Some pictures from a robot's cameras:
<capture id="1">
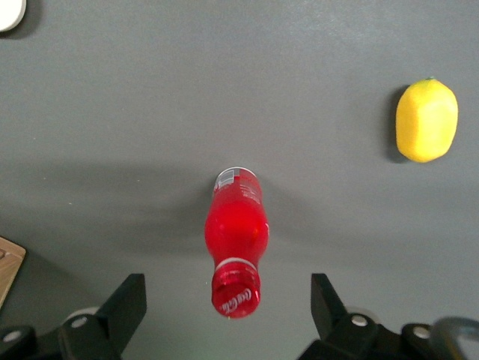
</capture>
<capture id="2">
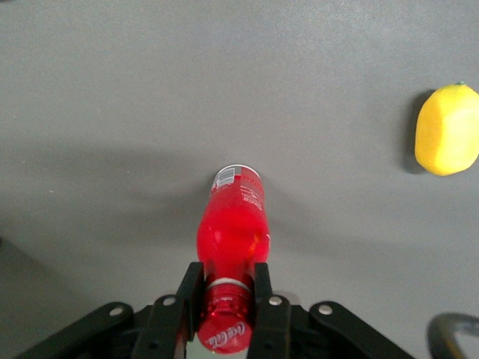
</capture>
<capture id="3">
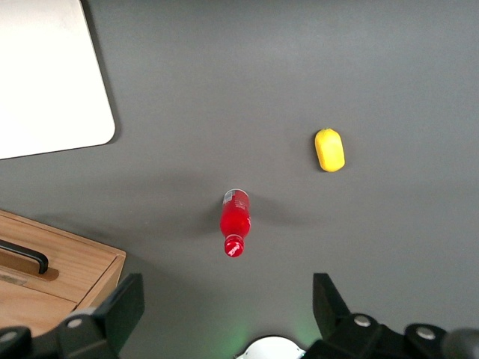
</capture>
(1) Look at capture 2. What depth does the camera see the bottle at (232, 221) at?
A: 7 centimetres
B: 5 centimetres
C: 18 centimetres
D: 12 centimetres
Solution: C
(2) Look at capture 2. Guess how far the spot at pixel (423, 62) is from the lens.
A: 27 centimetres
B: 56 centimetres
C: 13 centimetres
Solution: A
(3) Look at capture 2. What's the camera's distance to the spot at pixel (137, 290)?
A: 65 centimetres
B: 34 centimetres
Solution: B
